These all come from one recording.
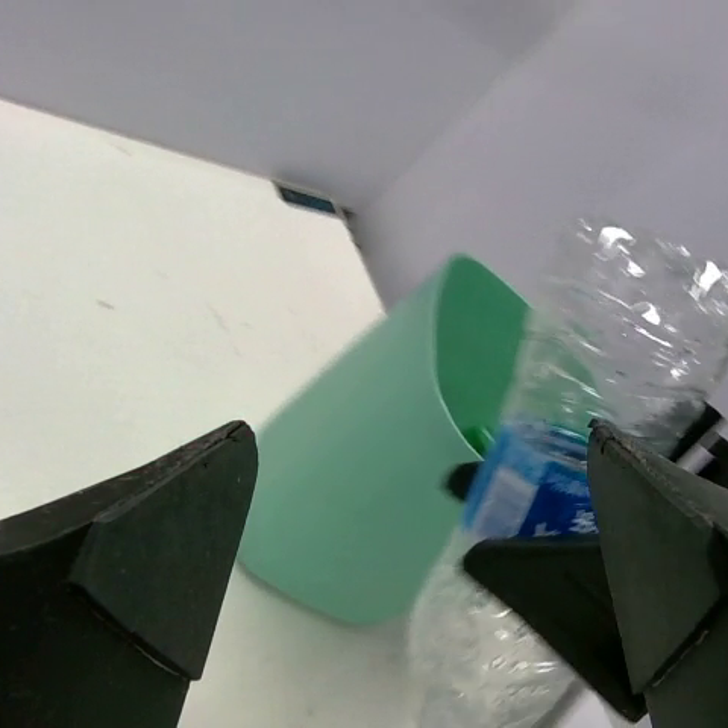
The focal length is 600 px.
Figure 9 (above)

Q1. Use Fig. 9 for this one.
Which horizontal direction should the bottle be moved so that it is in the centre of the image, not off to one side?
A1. left

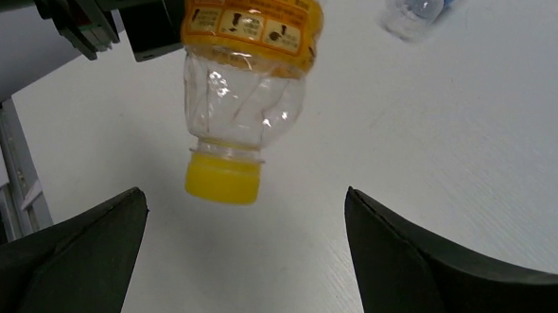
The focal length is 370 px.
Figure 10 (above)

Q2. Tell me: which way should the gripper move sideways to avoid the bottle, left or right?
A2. left

